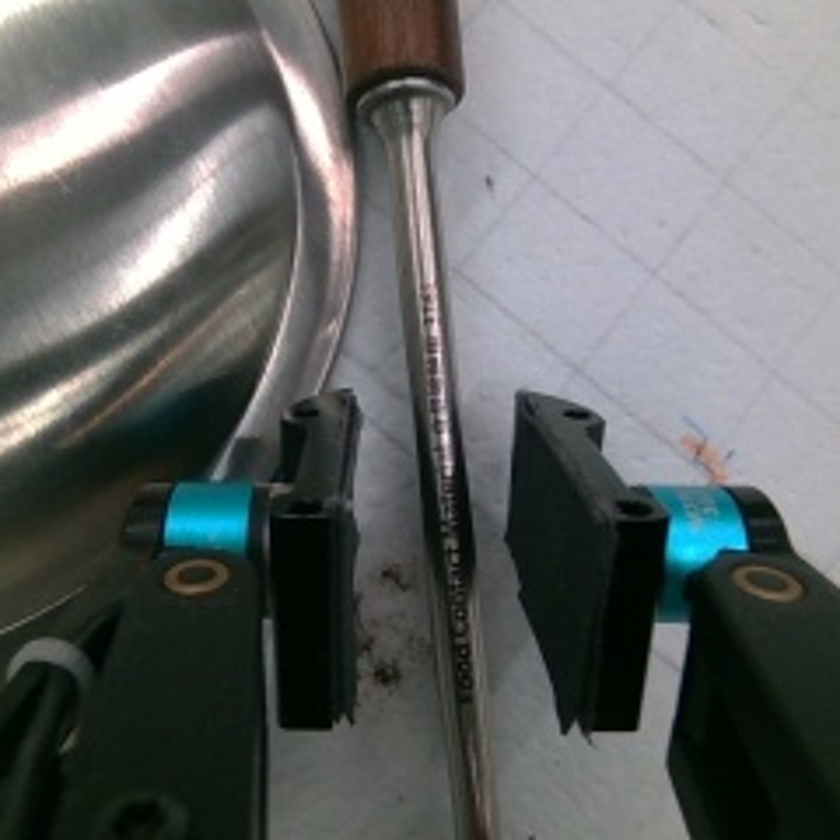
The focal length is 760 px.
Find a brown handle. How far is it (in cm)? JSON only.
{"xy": [404, 43], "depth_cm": 10.3}
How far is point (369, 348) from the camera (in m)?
0.116
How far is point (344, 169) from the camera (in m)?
0.116
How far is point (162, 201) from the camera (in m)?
0.112
